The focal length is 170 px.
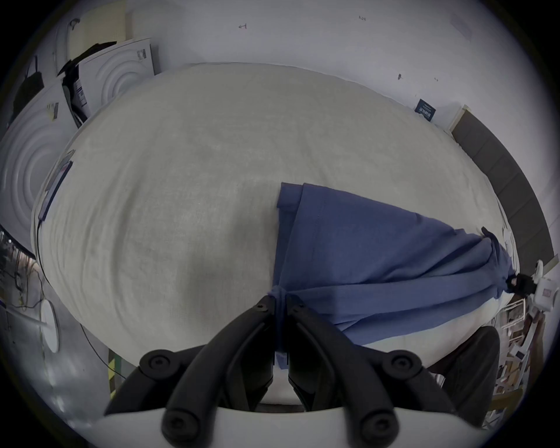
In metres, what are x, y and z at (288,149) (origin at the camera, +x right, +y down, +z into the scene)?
(0.010, -0.096, 0.198)

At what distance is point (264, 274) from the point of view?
5.13 inches

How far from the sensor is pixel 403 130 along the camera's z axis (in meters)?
0.337

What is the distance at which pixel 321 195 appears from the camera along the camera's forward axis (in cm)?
16.0

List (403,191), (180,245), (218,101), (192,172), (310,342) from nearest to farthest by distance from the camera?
(310,342) < (180,245) < (192,172) < (403,191) < (218,101)

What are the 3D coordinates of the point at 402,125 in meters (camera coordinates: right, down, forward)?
(0.379, -0.309, 0.360)

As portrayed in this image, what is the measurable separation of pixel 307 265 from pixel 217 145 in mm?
179

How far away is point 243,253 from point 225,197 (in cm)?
5.9

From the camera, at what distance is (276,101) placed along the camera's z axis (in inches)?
10.74

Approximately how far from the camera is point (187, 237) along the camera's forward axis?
0.438 feet

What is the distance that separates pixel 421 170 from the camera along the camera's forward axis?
0.804ft

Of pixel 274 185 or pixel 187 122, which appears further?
pixel 187 122

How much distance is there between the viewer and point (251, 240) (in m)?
0.141

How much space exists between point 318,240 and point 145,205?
18.4 centimetres

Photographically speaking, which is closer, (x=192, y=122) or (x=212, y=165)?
(x=212, y=165)

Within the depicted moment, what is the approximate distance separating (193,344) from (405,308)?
19.9 cm

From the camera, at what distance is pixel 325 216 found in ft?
0.498

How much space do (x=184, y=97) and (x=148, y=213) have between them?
12.55 inches

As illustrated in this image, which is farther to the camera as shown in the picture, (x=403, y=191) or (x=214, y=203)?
(x=403, y=191)

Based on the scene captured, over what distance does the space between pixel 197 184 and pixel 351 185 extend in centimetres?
17.5

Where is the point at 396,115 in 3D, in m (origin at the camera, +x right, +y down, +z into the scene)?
(0.417, -0.395, 0.412)

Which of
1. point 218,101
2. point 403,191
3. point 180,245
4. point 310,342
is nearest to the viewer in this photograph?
point 310,342

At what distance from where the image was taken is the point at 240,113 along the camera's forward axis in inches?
9.18
